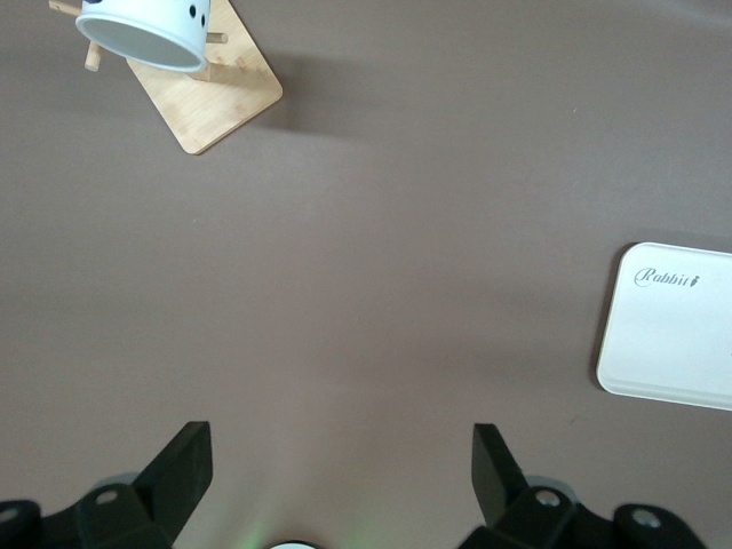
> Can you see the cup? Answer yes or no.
yes
